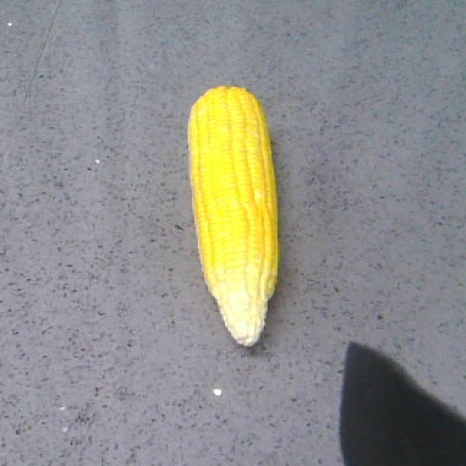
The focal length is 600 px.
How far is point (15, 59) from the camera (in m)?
0.487
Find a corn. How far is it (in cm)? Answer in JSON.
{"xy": [233, 173], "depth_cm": 33.8}
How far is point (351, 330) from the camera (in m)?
0.326
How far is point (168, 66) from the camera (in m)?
0.483
